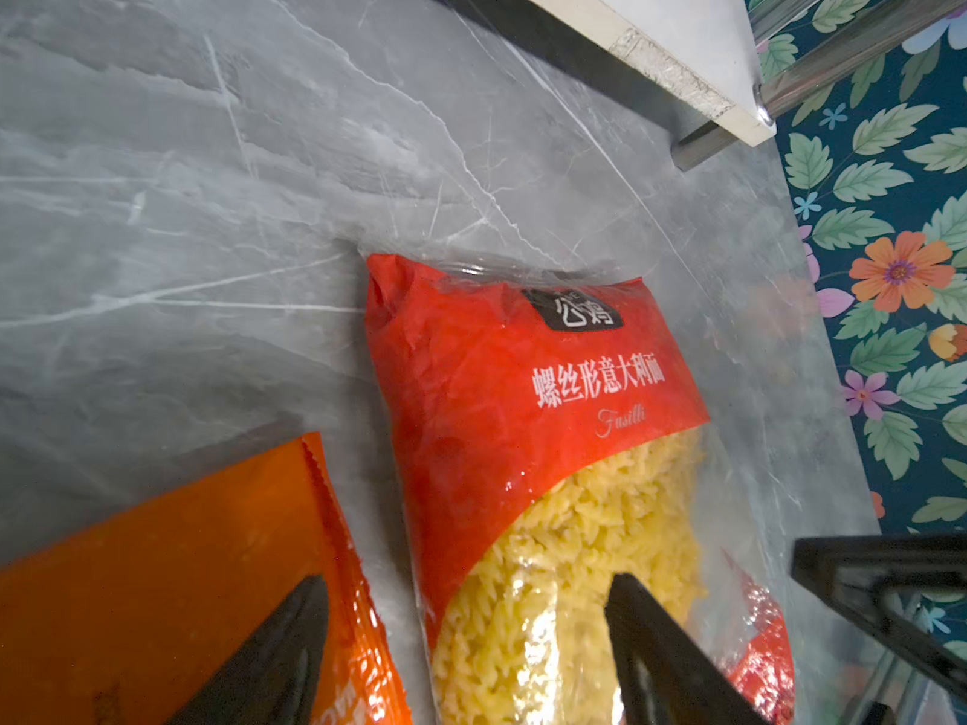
- the orange macaroni bag near (103, 632) sideways distance from gripper: 8.1 centimetres to the left
- the fusilli bag near (550, 418) side-to-side offset from the fingertips: 2.9 centimetres to the right
- fingertip approach offset of the fusilli bag near (550, 418): 5.9 centimetres
- the fusilli bag near (550, 418) vertical misalignment, end effector frame: 0.8 centimetres up
